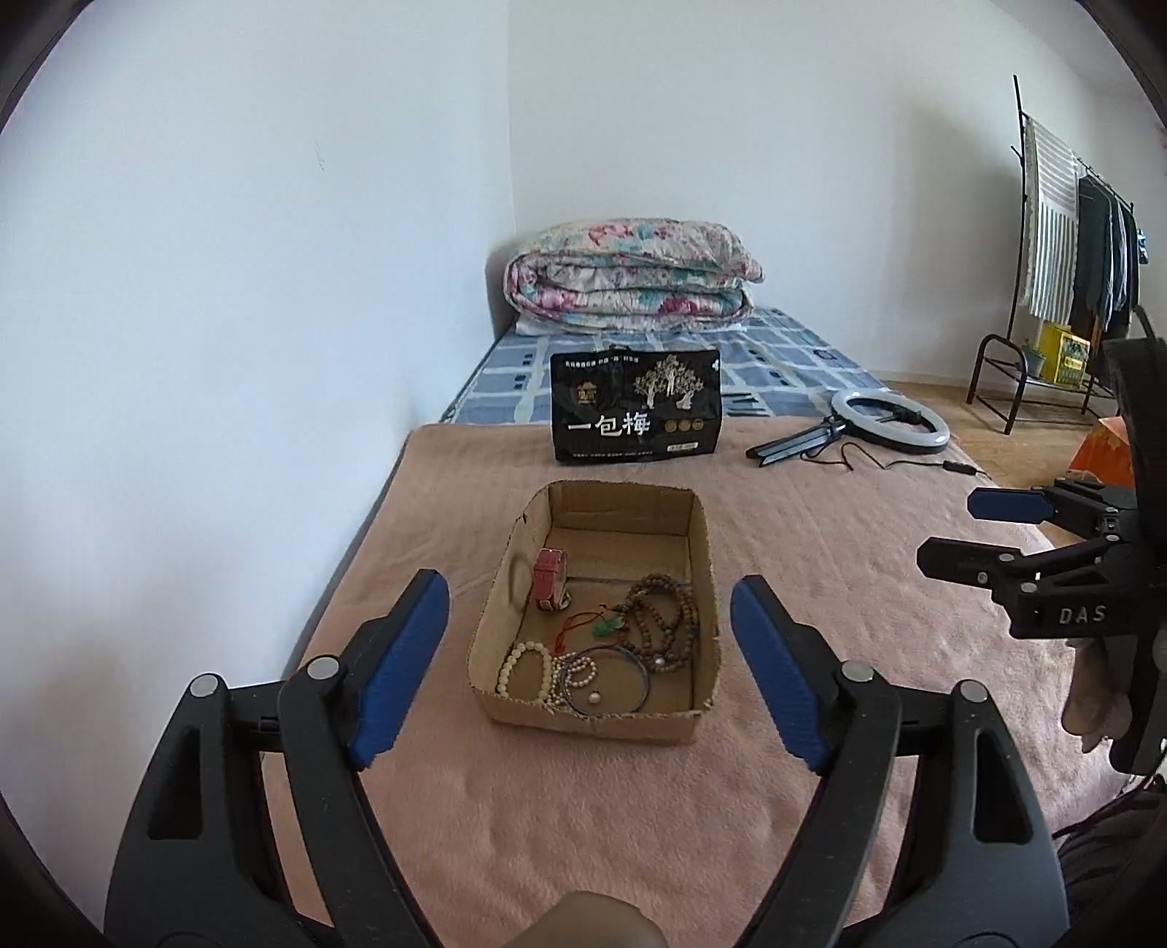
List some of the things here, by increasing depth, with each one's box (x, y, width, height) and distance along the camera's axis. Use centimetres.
- brown bead bracelet: [612, 574, 87, 99]; 35.8 cm
- cardboard box: [468, 481, 253, 262]; 48.4 cm
- black snack bag: [550, 348, 171, 115]; 59.0 cm
- white ring light: [831, 389, 119, 64]; 73.4 cm
- folded floral quilt: [505, 218, 258, 114]; 116.8 cm

